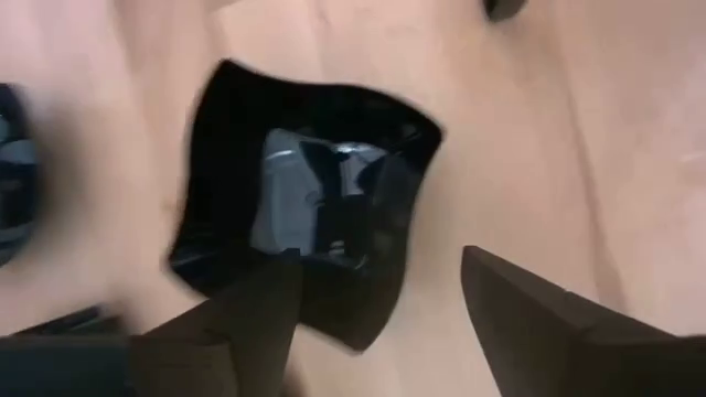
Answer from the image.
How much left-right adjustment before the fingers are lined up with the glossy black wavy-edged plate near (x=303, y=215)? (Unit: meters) left 0.025 m
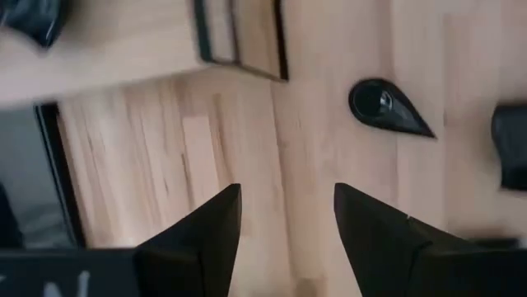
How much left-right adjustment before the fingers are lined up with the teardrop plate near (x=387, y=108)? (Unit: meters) right 0.119 m
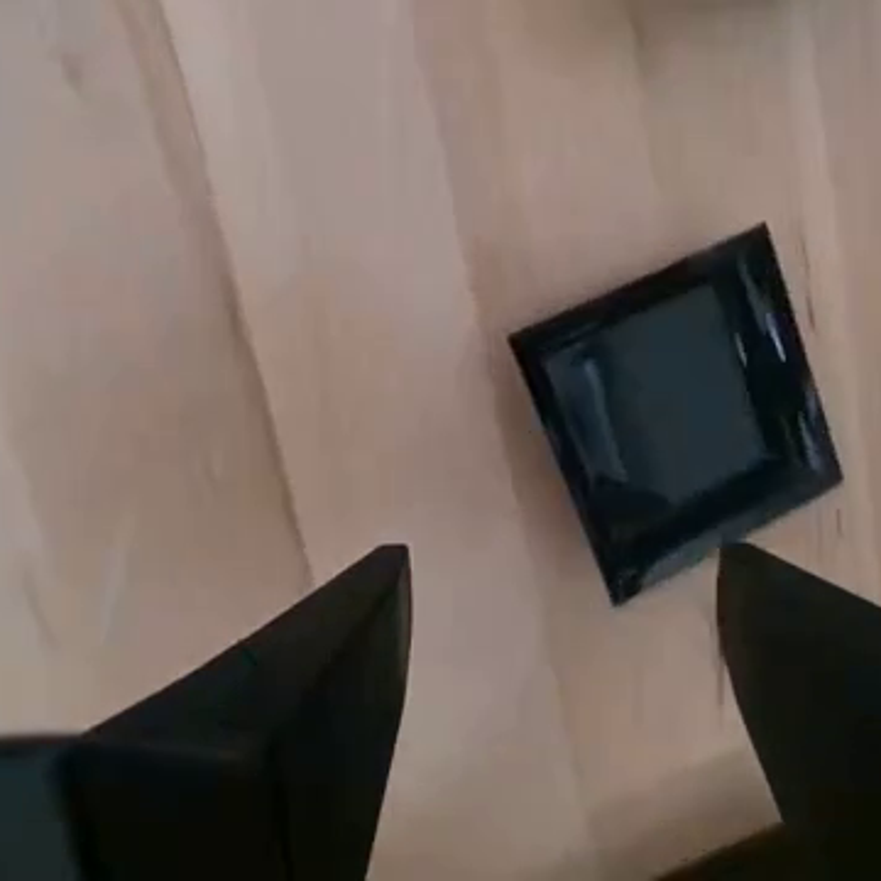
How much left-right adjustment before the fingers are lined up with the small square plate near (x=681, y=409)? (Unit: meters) right 0.031 m
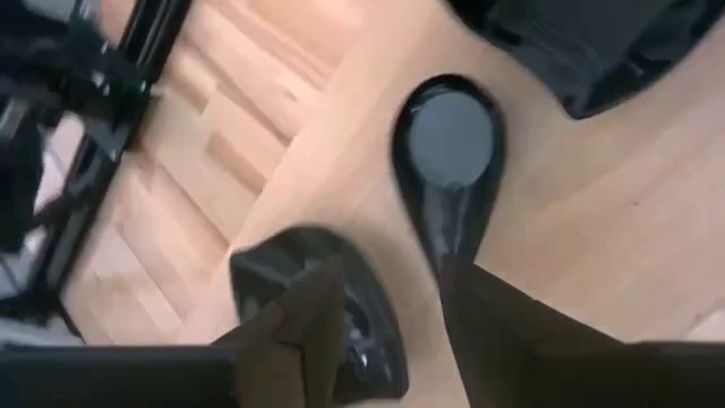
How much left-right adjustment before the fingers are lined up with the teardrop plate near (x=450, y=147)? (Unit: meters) right 0.029 m
